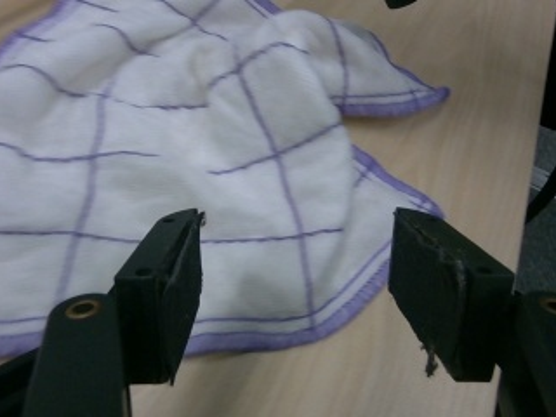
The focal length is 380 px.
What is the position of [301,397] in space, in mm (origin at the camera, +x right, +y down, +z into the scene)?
(8, 68, 135)

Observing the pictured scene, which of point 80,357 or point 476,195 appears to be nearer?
point 80,357

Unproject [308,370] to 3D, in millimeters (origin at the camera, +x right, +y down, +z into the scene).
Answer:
(11, 61, 140)

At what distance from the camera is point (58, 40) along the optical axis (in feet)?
0.701

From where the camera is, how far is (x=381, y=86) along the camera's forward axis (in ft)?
0.753

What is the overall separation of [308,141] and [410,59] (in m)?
0.122

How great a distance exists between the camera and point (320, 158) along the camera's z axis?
7.87 inches

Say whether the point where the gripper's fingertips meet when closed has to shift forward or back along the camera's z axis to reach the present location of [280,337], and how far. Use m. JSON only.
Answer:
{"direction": "forward", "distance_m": 0.031}

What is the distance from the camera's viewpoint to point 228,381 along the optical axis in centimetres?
13.3

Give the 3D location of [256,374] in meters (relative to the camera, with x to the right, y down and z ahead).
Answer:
(-0.008, 0.060, 0.137)

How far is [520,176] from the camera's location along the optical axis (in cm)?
22.1

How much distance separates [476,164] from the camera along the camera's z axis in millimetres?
221

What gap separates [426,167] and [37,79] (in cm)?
21.5

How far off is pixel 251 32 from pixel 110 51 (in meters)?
0.087

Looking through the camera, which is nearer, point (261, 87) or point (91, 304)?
point (91, 304)

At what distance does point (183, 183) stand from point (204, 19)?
13.7 cm

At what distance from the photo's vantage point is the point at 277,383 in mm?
136

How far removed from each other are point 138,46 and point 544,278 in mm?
1069

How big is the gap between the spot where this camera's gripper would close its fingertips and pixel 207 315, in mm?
56

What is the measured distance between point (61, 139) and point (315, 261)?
5.21 inches

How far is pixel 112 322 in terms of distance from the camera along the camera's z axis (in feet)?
0.204

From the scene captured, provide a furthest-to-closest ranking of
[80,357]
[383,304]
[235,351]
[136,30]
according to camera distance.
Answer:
[136,30] > [383,304] > [235,351] > [80,357]

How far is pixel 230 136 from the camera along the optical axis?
0.646 ft

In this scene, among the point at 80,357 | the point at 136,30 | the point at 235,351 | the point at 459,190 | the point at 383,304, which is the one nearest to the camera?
the point at 80,357

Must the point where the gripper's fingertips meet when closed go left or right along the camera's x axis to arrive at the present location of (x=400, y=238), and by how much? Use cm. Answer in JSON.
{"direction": "right", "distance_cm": 2.5}

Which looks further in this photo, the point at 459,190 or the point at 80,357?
the point at 459,190

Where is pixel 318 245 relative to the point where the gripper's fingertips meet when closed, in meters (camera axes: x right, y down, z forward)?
(0.012, 0.009, 0.057)
